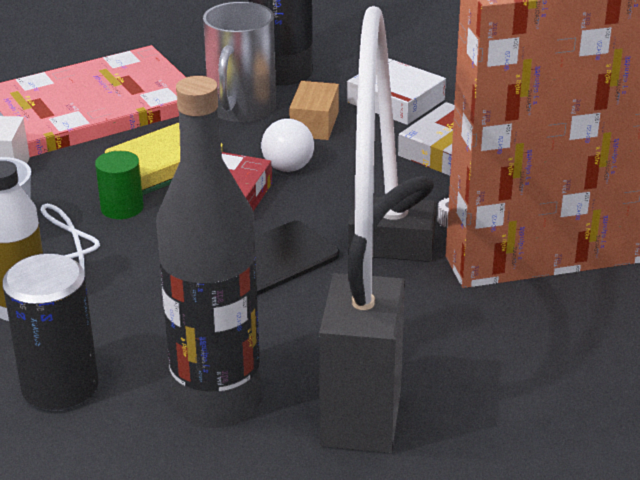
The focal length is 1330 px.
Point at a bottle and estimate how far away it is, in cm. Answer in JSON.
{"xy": [208, 273], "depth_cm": 102.1}
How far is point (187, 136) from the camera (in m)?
0.981
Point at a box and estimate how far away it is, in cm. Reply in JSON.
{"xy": [406, 91], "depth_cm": 153.4}
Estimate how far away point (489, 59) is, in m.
1.134
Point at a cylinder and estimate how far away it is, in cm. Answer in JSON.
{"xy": [119, 184], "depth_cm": 134.7}
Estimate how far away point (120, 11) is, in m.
1.787
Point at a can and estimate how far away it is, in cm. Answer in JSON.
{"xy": [51, 331], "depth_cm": 107.7}
